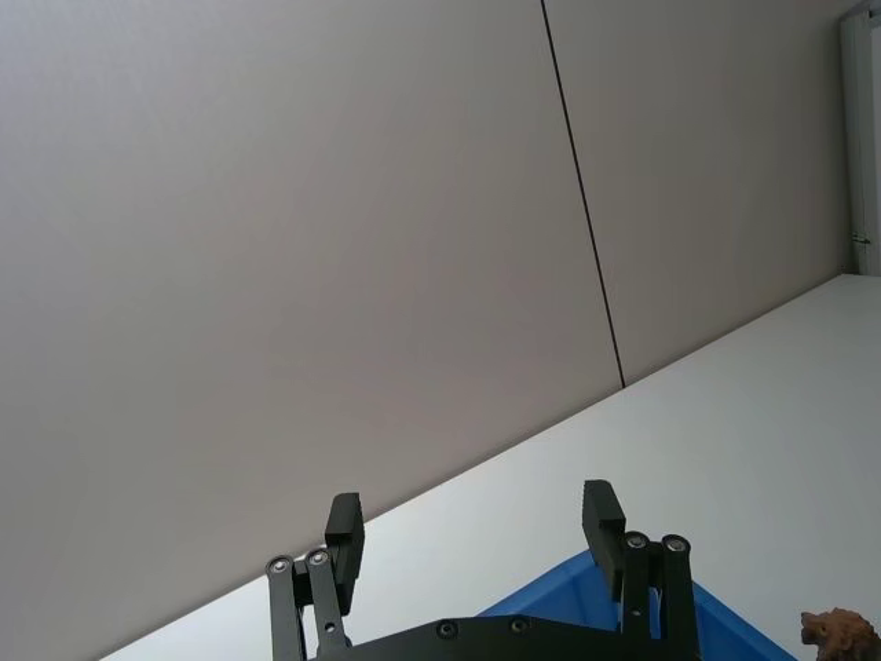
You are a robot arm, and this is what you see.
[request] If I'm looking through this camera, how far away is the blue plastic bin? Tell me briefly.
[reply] The depth of the blue plastic bin is 0.346 m.
